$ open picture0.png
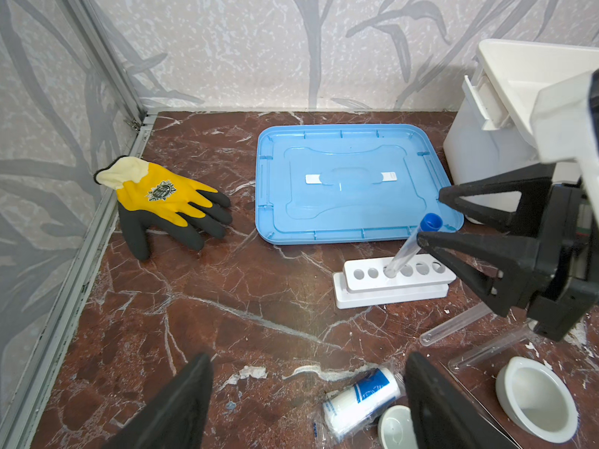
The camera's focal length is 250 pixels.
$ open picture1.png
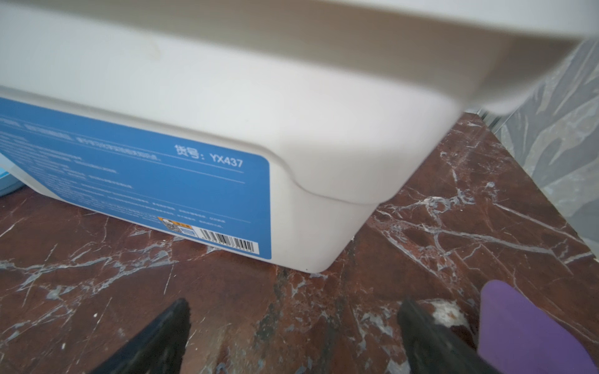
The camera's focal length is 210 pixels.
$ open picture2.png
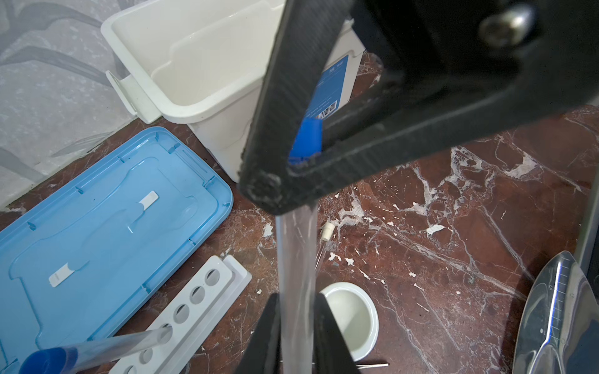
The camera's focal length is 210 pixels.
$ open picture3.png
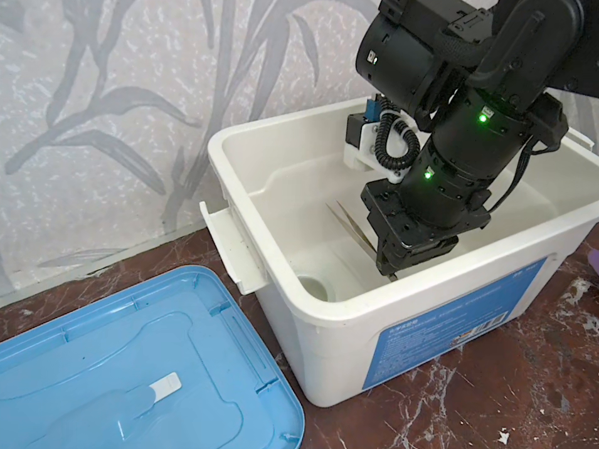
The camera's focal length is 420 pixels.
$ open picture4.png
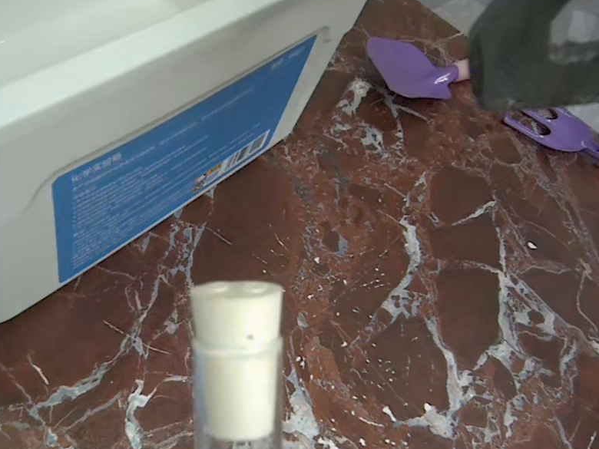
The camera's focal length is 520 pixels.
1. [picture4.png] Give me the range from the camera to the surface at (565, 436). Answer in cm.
36.9 cm
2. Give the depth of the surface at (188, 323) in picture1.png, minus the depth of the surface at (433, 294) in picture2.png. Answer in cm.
-17.3 cm
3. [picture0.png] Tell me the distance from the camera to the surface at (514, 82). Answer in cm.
41.0 cm
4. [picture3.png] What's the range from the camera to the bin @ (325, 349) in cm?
30.7 cm
